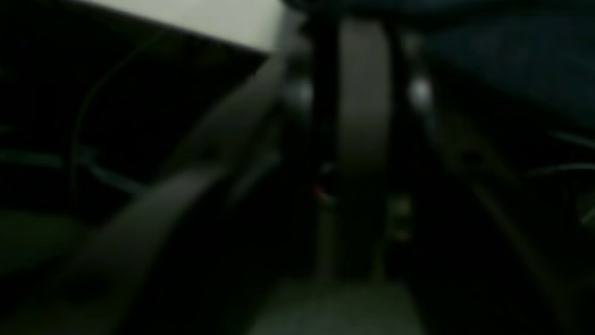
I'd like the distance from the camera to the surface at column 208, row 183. 8.0 centimeters
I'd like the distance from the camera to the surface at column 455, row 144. 8.6 centimeters
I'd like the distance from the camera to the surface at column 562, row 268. 6.6 centimeters
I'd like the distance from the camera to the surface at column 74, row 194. 91.9 centimeters
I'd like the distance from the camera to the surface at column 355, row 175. 9.9 centimeters
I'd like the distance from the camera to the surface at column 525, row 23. 14.9 centimeters
